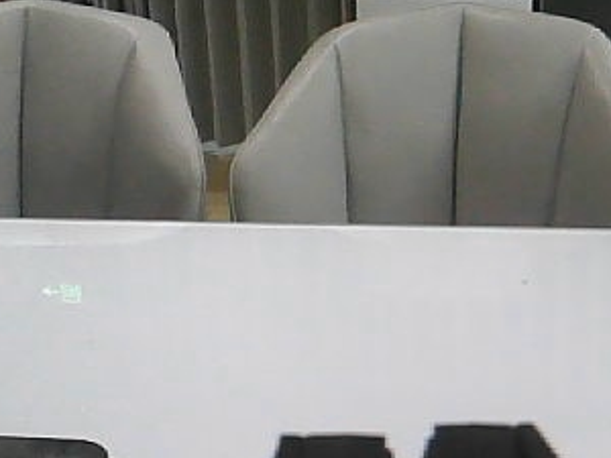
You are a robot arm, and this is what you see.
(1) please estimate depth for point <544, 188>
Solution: 111.8cm
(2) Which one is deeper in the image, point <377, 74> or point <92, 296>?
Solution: point <377, 74>
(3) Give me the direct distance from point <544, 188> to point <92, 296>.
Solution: 56.3cm
